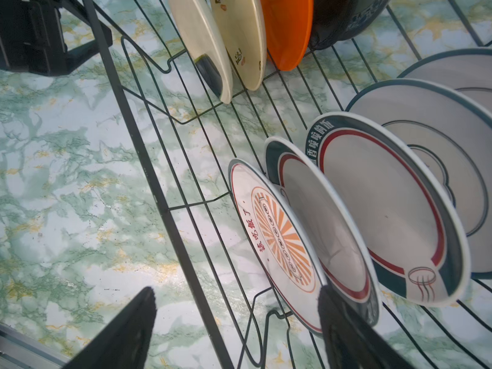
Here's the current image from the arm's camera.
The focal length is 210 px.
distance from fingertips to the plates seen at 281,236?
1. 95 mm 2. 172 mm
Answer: 1.
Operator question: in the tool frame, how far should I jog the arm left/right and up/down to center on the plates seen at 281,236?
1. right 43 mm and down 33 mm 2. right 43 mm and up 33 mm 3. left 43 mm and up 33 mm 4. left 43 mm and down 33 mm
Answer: 1.
